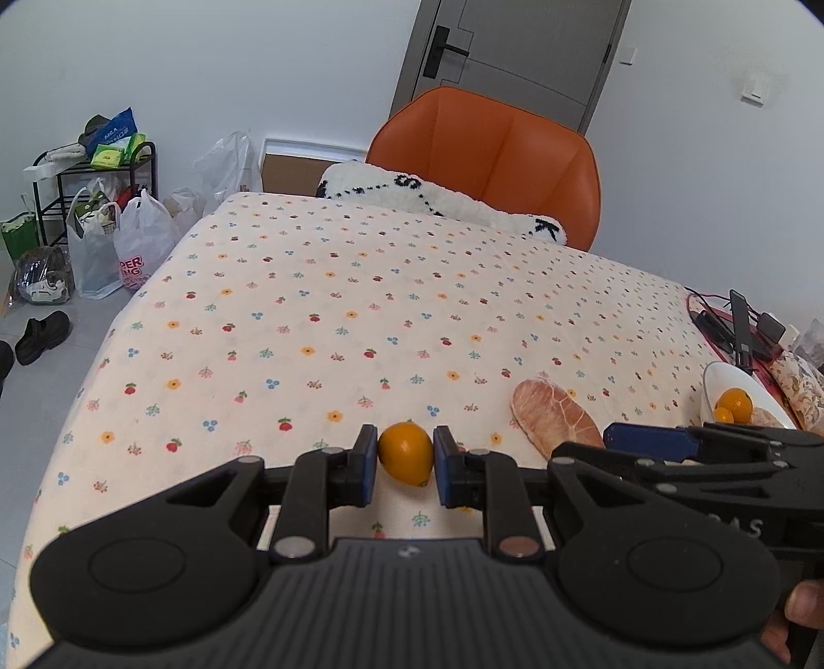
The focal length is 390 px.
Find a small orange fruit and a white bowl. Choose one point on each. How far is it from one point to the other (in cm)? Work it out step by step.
Small orange fruit: at (406, 453), depth ≈ 14.3 cm
White bowl: at (714, 381), depth ≈ 26.4 cm
Offset in the image plane ≈ 27.7 cm
Depth offset = 26.4 − 14.3 = 12.1 cm
Distance = √(offset in the image plane² + depth offset²) = √(27.7² + 12.1²) = 30.2 cm
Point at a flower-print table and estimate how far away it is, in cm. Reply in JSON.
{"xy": [309, 309], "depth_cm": 25.0}
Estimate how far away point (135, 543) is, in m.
0.050
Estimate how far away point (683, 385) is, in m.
0.303
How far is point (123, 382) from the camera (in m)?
0.165
